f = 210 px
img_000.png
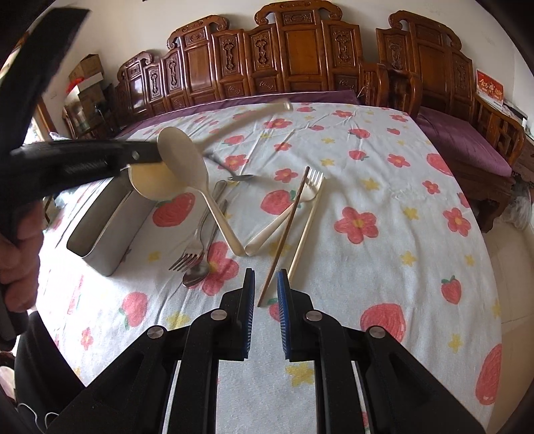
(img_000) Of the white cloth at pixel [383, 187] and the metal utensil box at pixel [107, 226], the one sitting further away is the white cloth.
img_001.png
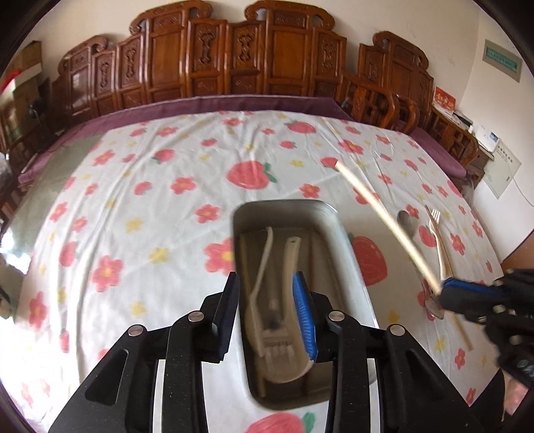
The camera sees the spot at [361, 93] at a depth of 30.5 inches.
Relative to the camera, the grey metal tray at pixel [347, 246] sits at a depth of 8.1 inches.
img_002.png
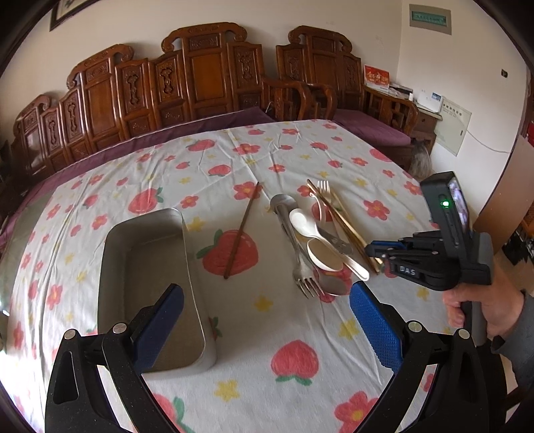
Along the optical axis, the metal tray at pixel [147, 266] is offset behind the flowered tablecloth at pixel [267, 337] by 2.2 inches.
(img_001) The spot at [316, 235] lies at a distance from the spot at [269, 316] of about 4.9 inches.
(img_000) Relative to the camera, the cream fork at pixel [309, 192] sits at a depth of 10.9 inches.
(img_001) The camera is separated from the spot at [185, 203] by 11.5 inches.
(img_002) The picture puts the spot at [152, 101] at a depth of 35.7 inches.
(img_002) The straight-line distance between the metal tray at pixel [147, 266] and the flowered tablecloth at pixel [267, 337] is 7.5 inches.
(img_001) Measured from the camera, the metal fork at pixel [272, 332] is 6.9 inches away.
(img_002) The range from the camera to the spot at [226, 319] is 8.4 inches.
